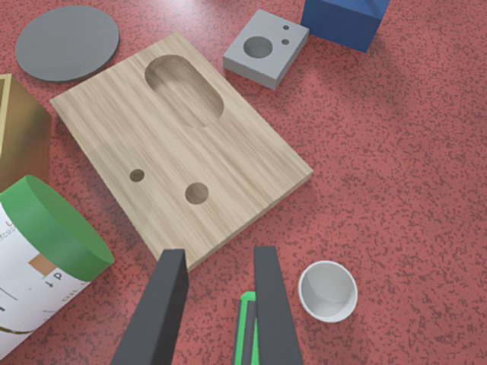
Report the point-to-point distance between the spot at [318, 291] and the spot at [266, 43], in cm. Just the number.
20.8
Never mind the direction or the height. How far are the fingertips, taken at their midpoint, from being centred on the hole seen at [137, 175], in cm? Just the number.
10.0
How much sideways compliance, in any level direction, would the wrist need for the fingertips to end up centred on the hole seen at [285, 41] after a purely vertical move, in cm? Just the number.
20.6
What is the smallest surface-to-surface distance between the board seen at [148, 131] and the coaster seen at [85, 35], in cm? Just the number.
1.4
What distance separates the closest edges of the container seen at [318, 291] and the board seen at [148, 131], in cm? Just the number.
4.6
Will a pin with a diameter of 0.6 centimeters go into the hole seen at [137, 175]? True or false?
true
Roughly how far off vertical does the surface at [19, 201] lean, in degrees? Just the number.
78
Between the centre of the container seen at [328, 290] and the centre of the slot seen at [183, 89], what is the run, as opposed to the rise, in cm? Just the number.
18.1
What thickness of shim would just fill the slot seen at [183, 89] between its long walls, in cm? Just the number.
4.0
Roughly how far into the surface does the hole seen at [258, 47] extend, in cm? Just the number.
1.0
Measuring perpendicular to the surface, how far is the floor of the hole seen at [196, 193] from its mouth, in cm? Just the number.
0.8
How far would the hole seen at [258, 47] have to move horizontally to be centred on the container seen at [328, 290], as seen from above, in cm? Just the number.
20.0
